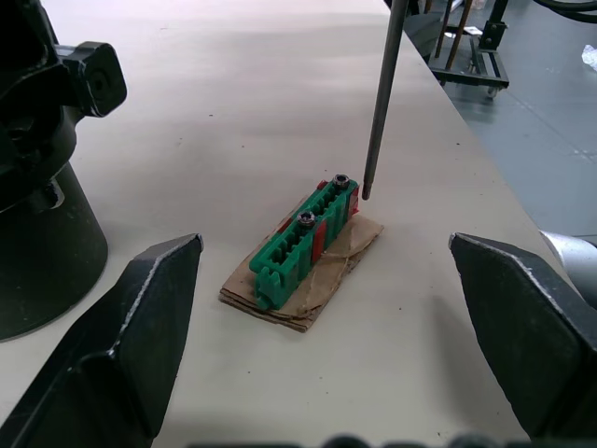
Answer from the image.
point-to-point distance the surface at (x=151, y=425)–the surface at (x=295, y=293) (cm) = 5.0
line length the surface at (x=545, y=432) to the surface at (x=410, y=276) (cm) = 5.4
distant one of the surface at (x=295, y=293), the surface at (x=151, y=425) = surface at (x=295, y=293)
